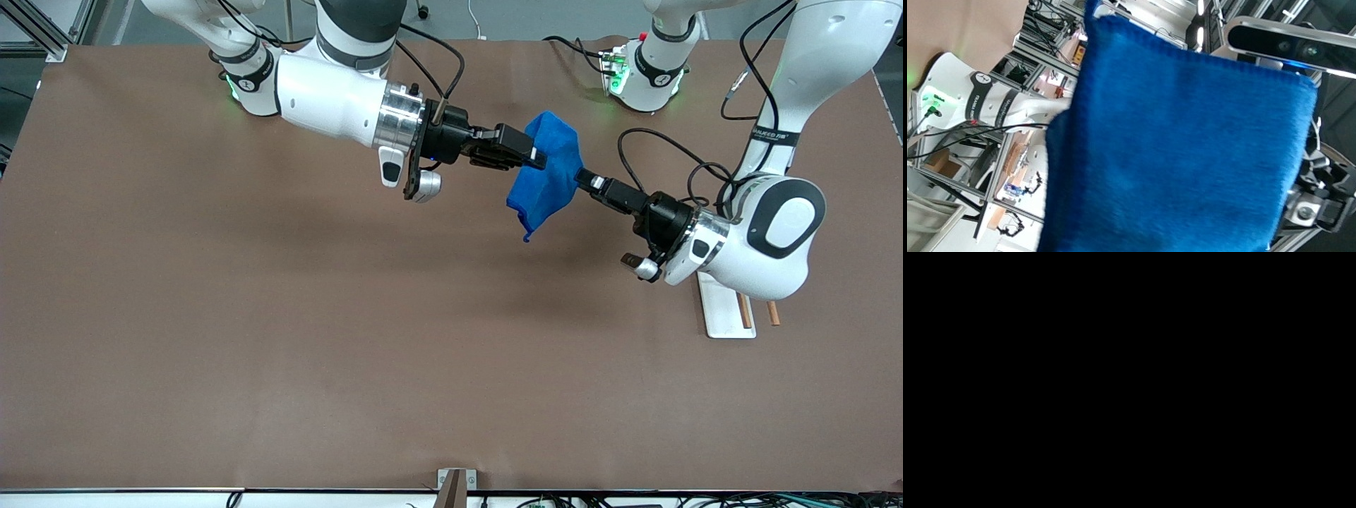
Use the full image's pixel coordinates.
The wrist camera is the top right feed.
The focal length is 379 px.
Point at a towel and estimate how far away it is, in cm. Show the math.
Location: (1176, 179)
Opposite edges: (1048, 160), (1298, 166)
Apparent size = sqrt((1298 - 1048)**2 + (166 - 160)**2) = 250 px
True size ~ 11.9 cm
Distance from the camera = focal length * true size / apparent size = 379 * 11.9 / 250 = 18.0 cm
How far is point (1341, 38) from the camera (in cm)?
30.0
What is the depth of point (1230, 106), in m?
0.17
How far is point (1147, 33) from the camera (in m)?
0.15
